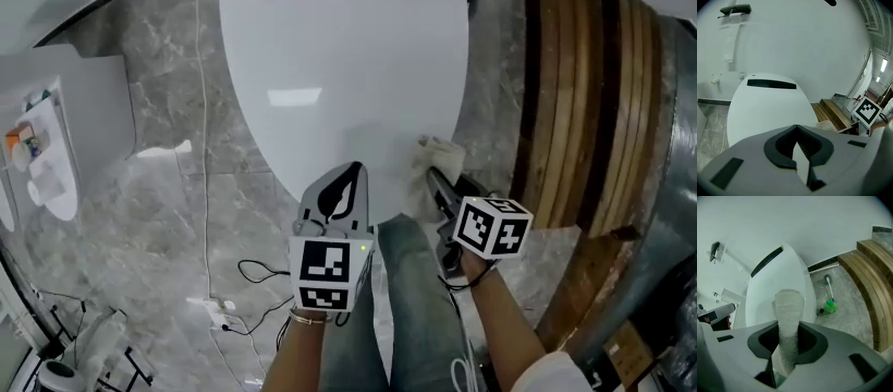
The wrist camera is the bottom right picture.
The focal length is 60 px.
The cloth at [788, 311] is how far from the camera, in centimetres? 8.7cm.
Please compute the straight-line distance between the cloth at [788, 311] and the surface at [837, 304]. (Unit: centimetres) 54.1cm.
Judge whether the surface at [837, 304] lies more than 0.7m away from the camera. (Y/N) N.
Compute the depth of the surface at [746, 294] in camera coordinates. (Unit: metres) 1.096m.
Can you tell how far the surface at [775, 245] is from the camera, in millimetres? 422mm.
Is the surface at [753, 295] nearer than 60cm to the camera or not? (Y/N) Y.
